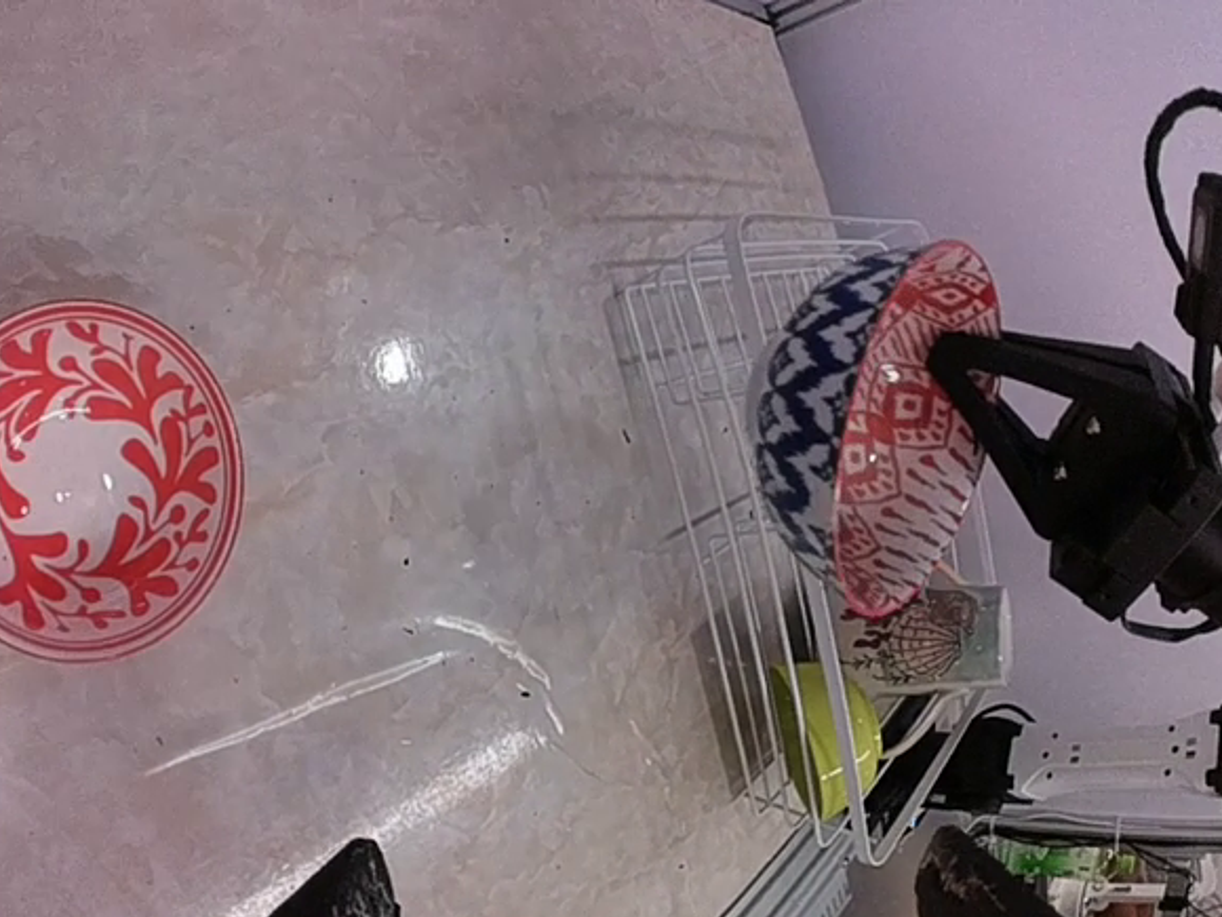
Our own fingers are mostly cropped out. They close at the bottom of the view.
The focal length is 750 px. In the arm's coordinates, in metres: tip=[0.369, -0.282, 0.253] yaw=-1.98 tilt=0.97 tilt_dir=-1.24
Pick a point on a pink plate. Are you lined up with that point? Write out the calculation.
Pink plate: at (106, 483)
Spot straight below the gripper: (206, 698)
Error right in the image ≈ -0.047 m
Error up in the image ≈ 0.080 m
Image right, in the arm's axes = (cos(yaw), sin(yaw)) = (cos(-1.98), sin(-1.98)) = (-0.398, -0.917)
Image up, in the arm's axes = (-sin(yaw), cos(yaw)) = (0.917, -0.398)
Move = error right × image right + error up × image up = -0.047 × (-0.398, -0.917) + 0.080 × (0.917, -0.398) = (0.092, 0.011) m
Goal = tip + move = (0.369, -0.282) + (0.092, 0.011) = (0.461, -0.271) m
Distance to move = √(0.092² + 0.011²) = 0.093 m
Lined up (within 0.02 m)? 0.093 ≥ 0.02, so no
